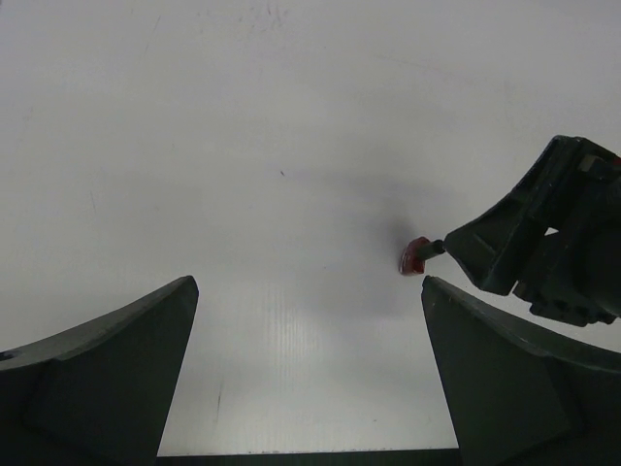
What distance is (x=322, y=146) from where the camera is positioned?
415mm

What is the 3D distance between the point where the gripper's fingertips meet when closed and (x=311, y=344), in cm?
23.5

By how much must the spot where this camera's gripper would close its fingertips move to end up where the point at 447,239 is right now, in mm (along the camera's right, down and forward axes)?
(103, -17, 134)

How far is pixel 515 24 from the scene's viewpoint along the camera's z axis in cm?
52.5

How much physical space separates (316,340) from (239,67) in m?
0.299

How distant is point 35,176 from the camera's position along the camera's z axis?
0.342m

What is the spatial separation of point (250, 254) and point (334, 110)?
0.621ft

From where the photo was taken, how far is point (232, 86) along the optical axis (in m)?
0.405

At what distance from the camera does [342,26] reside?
0.454 meters

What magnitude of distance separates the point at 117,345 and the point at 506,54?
58.8 cm

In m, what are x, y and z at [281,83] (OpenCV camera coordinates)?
(-0.034, -0.172, 0.419)

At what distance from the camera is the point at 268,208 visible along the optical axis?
0.386 meters

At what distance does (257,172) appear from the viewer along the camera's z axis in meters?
0.391

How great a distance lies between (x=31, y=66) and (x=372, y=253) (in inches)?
15.01

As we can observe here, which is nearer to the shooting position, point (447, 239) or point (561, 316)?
point (561, 316)

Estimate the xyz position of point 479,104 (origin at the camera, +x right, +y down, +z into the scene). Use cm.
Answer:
(21.2, -17.1, 48.0)

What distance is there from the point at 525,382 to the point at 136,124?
394 millimetres

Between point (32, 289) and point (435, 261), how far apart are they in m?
0.387

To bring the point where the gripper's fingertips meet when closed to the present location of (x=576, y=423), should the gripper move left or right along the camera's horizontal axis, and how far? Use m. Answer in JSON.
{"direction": "right", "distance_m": 0.045}

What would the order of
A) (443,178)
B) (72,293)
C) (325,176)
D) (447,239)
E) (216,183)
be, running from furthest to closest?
(443,178) → (325,176) → (216,183) → (72,293) → (447,239)

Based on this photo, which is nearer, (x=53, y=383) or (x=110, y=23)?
(x=53, y=383)

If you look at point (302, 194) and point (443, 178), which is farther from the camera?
point (443, 178)

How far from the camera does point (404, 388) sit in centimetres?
38.1

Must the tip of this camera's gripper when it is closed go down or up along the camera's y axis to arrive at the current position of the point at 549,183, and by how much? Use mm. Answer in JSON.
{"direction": "up", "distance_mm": 46}

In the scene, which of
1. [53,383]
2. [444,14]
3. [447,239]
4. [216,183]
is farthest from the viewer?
[444,14]

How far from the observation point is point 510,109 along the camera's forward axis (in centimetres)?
49.1

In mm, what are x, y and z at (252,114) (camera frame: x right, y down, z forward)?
(-64, -132, 404)
